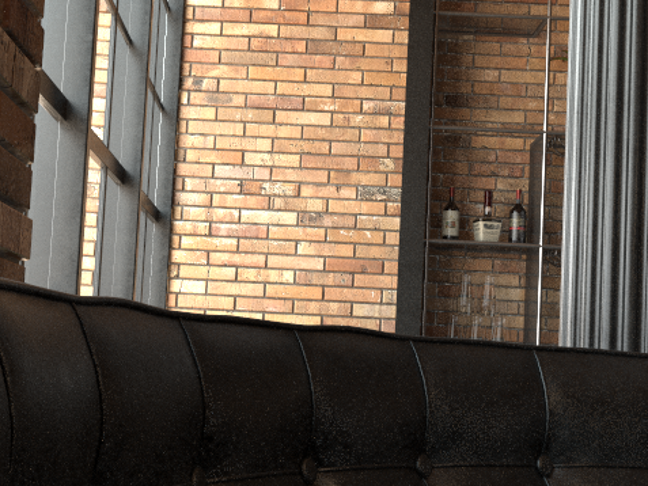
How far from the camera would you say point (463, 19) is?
21.2ft

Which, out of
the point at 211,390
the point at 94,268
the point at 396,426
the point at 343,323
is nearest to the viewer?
the point at 211,390

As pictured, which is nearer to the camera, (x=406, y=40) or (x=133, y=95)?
(x=133, y=95)

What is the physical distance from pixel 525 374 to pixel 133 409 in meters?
0.64

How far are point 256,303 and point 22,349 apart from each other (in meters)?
5.29

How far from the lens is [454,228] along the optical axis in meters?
6.15

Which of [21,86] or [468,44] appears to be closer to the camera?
[21,86]

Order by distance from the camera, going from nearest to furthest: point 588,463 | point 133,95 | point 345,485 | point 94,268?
point 345,485, point 588,463, point 94,268, point 133,95

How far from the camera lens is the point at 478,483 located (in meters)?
1.24

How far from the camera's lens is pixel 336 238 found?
5926 millimetres

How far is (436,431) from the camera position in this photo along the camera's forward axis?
1228 millimetres

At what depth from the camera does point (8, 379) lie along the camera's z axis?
0.57 metres

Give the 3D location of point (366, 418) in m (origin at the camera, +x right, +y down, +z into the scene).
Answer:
(0.04, 0.17, 1.13)

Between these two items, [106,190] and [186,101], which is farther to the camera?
[186,101]

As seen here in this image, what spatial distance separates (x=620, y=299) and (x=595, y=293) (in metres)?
0.04

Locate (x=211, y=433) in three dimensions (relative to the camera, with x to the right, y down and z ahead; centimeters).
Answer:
(-9, 15, 93)

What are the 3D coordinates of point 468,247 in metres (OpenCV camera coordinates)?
(0.75, 0.03, 6.35)

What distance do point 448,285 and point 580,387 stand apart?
16.3 feet

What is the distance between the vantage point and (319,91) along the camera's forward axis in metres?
6.00

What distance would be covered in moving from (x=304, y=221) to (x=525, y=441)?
4.65 m

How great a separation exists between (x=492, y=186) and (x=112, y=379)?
5720mm

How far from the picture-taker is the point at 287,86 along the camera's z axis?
6.00 metres

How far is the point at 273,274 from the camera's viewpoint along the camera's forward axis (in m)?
5.90
